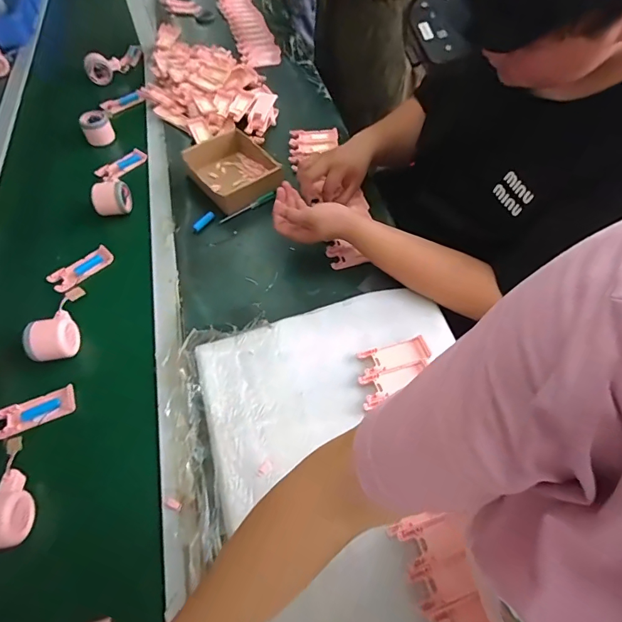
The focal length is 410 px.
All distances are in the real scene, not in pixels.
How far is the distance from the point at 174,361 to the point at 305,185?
37.5cm

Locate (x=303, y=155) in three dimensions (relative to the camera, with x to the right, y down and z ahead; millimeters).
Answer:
(-17, -333, 891)

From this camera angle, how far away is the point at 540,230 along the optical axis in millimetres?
669

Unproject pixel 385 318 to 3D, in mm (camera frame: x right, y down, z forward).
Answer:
(116, 11, 642)

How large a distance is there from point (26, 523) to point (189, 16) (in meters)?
1.377

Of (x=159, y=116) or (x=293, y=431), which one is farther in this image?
(x=159, y=116)

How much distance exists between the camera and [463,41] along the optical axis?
45.8cm

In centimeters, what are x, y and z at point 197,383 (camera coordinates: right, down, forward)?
(-15.8, 10.1, 58.0)

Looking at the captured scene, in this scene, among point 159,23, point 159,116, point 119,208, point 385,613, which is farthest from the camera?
point 159,23

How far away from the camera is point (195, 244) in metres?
0.753

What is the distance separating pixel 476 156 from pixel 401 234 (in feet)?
0.684

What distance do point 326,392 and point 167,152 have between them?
2.152 ft

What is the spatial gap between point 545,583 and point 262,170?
0.805 metres

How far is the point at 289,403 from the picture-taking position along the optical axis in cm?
56.9

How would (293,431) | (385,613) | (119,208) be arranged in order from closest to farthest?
(385,613)
(293,431)
(119,208)

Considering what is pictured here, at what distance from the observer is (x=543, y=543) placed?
0.205 m

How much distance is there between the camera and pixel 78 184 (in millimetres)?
877

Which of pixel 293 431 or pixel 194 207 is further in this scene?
pixel 194 207

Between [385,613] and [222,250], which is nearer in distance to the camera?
[385,613]

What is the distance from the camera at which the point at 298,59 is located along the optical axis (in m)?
1.123

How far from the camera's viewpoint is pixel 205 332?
0.632 m

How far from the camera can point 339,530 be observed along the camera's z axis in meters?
0.297

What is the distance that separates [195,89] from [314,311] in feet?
2.165
